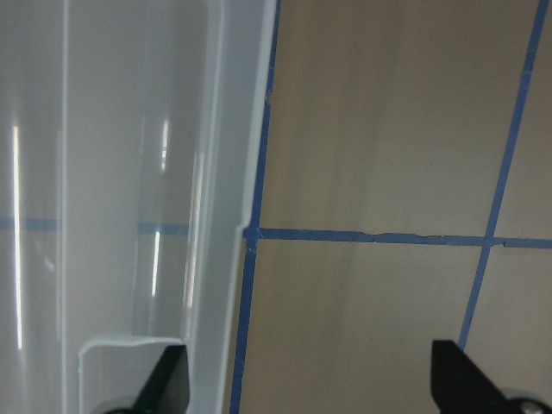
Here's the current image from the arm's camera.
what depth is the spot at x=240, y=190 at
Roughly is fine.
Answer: approx. 34 cm
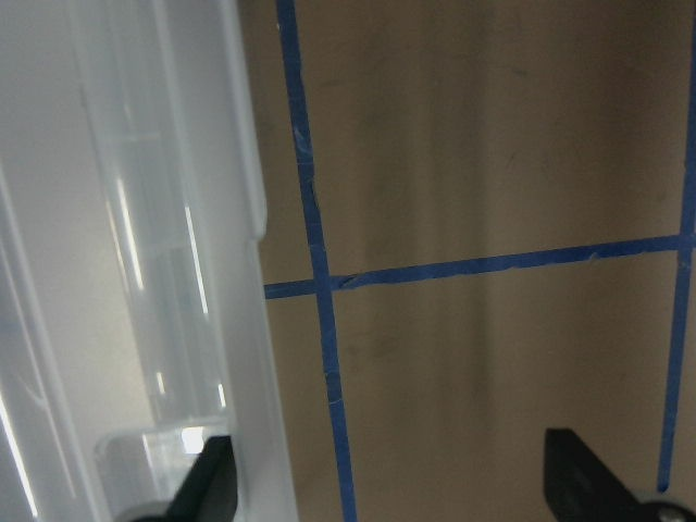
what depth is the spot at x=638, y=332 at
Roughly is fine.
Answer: approx. 34 cm
